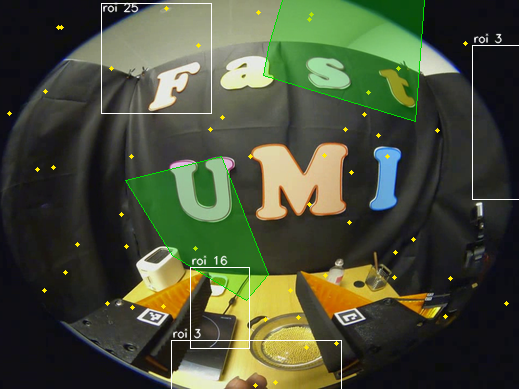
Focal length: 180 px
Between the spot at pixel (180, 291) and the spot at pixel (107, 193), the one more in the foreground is the spot at pixel (180, 291).
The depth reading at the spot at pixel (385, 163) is 540 millimeters.
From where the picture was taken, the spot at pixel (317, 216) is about 635 millimeters away.
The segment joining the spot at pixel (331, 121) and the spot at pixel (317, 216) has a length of 417 millimeters.
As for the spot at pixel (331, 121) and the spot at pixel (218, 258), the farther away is the spot at pixel (218, 258).
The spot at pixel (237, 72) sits 546 millimeters from the camera.
